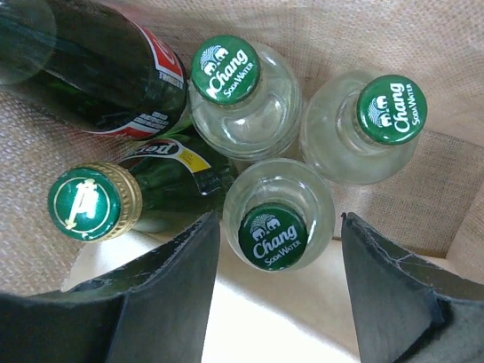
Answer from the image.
> How much jaw opening does the green cap seen at (392,103) require? Measure in inches.
roughly 1.0 inches
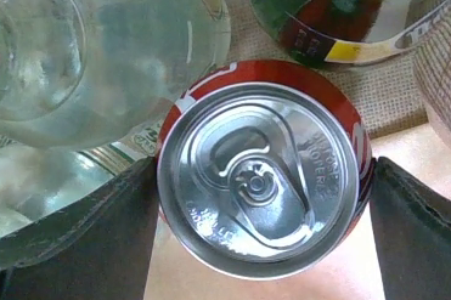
> How much jaw opening does the can seen at (266,162) require? Measure in inches.
roughly 2.4 inches
